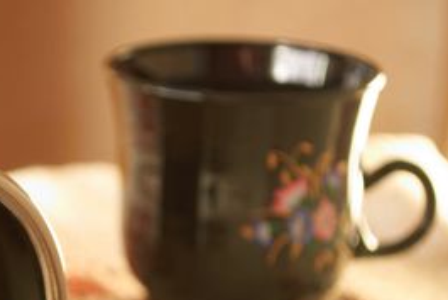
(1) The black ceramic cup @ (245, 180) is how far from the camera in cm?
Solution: approximately 56.7 cm
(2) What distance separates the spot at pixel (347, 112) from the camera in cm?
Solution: approximately 56.2 cm
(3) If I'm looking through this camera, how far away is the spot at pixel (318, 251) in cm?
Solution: approximately 58.0 cm
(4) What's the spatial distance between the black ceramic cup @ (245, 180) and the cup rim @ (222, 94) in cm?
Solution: approximately 2.6 cm
